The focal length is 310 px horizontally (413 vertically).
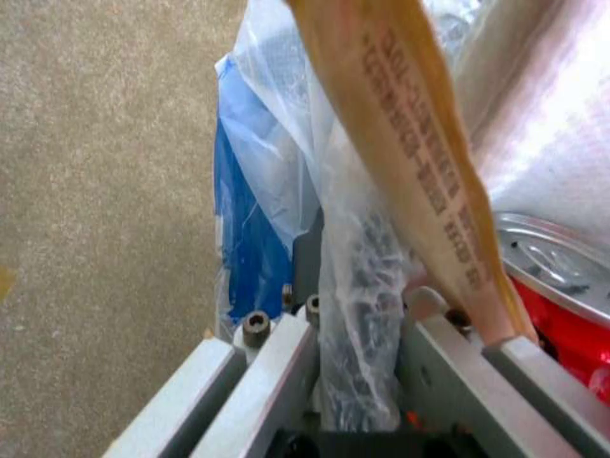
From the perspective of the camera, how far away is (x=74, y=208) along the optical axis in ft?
1.250

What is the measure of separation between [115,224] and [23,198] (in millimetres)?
96

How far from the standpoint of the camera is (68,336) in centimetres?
34.8

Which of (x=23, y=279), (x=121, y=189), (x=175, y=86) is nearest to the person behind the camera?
(x=23, y=279)

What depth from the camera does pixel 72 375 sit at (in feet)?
1.120

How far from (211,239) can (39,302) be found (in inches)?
7.90

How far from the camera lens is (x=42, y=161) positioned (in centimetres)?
38.0

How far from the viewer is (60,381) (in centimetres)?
33.6

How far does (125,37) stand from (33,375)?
1.240 feet

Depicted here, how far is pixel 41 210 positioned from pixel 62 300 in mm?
86

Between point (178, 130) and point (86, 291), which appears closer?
point (86, 291)

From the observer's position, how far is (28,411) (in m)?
0.320

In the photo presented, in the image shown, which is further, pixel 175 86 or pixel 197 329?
pixel 175 86

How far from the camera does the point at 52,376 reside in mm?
334

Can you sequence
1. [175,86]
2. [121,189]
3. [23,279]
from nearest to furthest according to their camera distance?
1. [23,279]
2. [121,189]
3. [175,86]

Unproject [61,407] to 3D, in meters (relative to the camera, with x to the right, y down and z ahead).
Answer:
(-0.259, 0.144, 0.332)

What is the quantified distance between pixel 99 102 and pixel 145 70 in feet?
0.278

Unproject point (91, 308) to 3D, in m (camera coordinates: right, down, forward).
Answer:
(-0.248, 0.070, 0.364)

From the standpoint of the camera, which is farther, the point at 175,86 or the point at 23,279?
the point at 175,86

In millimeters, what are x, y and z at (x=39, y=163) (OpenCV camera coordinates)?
(-321, -60, 378)

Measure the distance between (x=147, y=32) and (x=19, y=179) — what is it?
257 mm

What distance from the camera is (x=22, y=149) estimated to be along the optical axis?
37.5cm

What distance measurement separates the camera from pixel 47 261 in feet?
1.166
